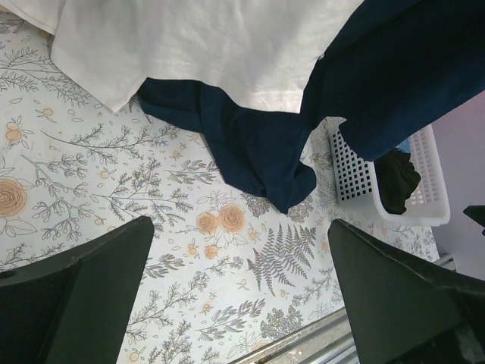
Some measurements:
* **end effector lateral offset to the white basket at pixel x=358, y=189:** right by 20.2 centimeters
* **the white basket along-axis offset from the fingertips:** 24.0 centimeters
